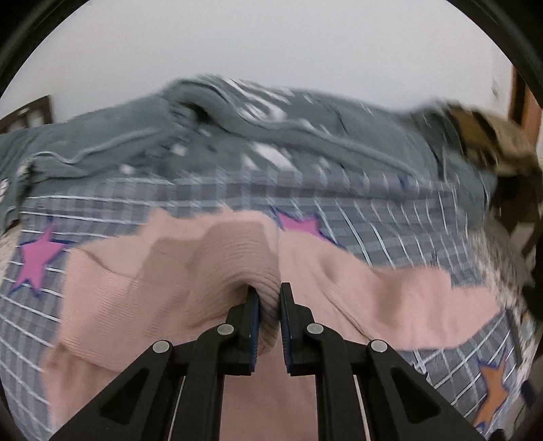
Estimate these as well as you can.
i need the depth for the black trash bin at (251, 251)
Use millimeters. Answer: not in this picture
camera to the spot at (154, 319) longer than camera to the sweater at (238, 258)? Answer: yes
